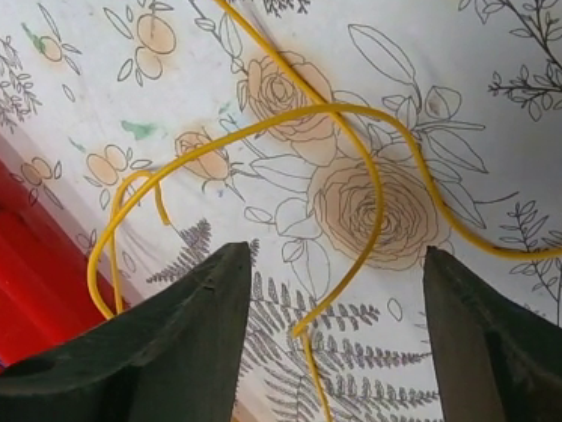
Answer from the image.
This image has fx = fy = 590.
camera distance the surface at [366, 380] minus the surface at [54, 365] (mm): 136
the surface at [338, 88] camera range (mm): 152
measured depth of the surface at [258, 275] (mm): 206
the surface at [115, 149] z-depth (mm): 202
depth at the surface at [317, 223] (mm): 181
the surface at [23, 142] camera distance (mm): 221
